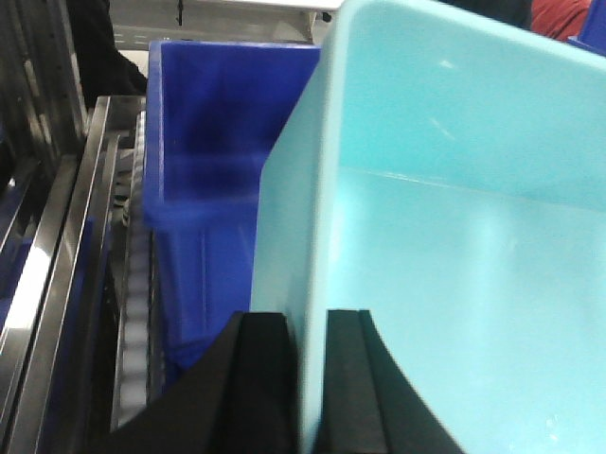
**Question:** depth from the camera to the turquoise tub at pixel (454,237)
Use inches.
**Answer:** Somewhere near 8.0 inches.

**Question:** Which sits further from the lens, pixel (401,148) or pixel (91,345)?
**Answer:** pixel (91,345)

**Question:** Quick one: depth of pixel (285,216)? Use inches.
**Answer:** Roughly 5.4 inches from the viewpoint.

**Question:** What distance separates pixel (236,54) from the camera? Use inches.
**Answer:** That's 28.9 inches.

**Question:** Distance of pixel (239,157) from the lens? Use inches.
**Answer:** 30.1 inches from the camera.

